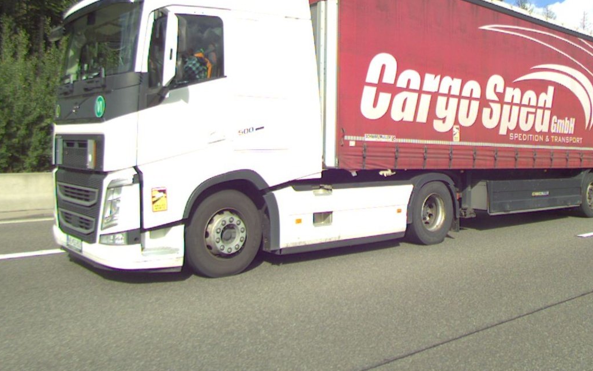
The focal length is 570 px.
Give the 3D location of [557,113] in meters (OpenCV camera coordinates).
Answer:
(5.22, -1.37, 11.16)

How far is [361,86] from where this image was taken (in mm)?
7734

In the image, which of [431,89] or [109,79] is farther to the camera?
[431,89]

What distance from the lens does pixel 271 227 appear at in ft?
22.9

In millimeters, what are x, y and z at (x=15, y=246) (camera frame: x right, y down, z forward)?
(-4032, 827, 8496)

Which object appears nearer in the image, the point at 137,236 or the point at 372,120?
the point at 137,236

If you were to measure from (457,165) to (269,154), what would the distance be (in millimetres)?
3645

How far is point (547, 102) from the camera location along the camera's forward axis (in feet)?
35.8

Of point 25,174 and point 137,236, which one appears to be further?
point 25,174

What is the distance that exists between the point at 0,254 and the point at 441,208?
6.55 metres

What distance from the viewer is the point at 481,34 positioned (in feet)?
30.9

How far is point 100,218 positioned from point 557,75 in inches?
350

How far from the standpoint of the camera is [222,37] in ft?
20.0

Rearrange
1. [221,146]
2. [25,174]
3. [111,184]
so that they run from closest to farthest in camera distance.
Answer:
[221,146]
[111,184]
[25,174]

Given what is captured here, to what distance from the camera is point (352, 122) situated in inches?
305

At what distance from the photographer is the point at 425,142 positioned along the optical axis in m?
8.58

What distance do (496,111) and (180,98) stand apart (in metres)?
6.00

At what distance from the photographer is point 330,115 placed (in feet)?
24.6

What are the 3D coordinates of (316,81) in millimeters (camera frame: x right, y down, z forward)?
(270, -1301, 7336)

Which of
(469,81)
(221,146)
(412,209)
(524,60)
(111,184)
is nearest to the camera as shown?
(221,146)

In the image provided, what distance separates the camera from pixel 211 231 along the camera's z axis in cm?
654

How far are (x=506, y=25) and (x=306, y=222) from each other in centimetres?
550

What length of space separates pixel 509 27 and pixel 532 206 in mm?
3293
